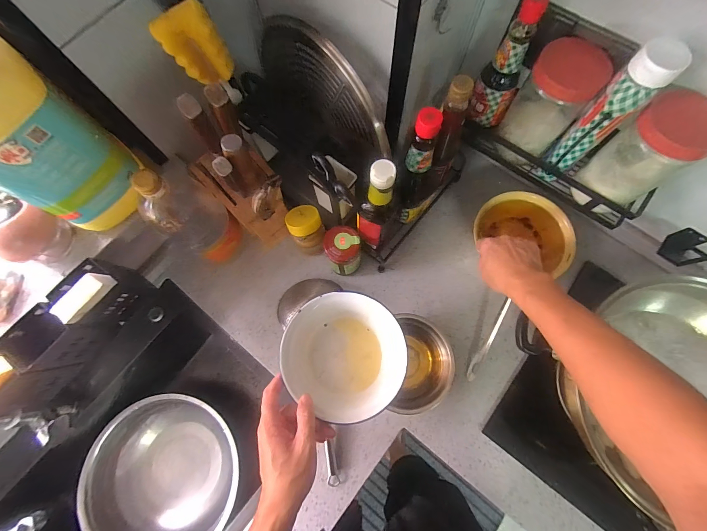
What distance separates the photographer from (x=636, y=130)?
0.419m

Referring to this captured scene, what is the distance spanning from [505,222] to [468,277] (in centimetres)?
14.6

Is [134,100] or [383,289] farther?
[383,289]

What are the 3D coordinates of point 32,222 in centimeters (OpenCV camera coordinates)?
(-44.8, -6.1, 42.9)

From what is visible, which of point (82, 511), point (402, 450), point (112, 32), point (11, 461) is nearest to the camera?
point (112, 32)

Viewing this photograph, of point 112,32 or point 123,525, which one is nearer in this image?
point 112,32

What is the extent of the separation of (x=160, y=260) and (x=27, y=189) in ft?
0.904

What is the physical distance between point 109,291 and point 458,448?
63.8 cm

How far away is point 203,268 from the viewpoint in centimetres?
65.1

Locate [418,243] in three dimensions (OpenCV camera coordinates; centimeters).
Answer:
(14.1, -4.8, 66.3)

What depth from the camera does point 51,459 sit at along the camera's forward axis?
0.604 m

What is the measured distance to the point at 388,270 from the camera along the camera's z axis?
649 millimetres

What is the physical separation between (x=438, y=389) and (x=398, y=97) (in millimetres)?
489

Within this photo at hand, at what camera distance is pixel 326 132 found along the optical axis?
0.503 meters

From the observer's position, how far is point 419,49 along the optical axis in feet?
1.328

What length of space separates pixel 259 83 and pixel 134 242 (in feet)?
1.134

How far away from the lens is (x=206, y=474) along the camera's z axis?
2.355 feet

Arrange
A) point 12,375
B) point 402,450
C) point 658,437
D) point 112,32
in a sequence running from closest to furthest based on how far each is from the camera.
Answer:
point 658,437 < point 112,32 < point 12,375 < point 402,450

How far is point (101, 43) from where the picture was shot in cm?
36.7

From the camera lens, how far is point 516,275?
1.380 ft

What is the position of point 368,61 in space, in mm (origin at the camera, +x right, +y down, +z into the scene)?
(21, -286, 431)

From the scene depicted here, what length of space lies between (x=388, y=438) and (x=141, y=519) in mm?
584
